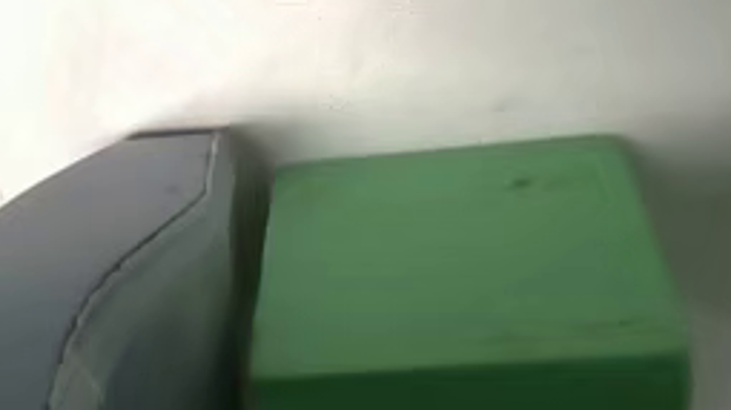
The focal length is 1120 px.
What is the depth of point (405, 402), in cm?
10.3
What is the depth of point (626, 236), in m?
0.111
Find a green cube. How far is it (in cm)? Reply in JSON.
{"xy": [468, 313], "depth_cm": 10.6}
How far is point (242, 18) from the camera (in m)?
0.125
